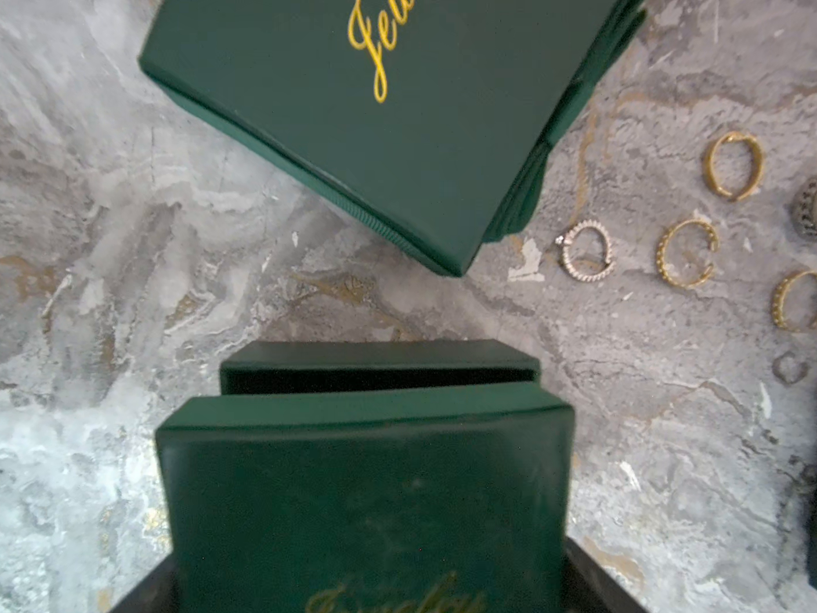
* **finger alignment to the marble:** Left 9.5 centimeters / up 5.8 centimeters.
* **fingertip plane to the larger green Jewelry box at (411, 101):** 3.8 centimeters.
* **hand-cam up/down offset from the tool axis to the larger green Jewelry box at (411, 101):** Up 9.3 centimeters.
* **camera range to the marble:** 12.0 centimeters.
